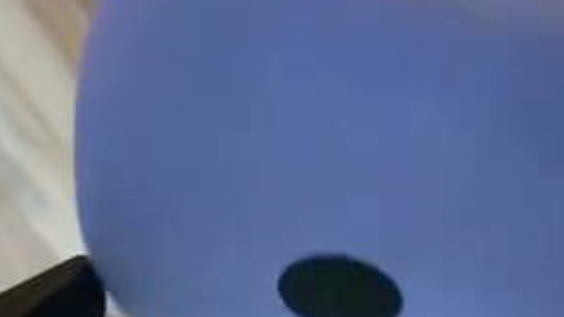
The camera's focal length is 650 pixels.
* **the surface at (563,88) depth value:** 0.067 m
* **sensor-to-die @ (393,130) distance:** 0.069 m
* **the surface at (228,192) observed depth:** 0.077 m
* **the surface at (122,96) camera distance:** 0.079 m
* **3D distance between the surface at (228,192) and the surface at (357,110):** 0.019 m
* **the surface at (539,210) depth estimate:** 0.071 m
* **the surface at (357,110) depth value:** 0.069 m
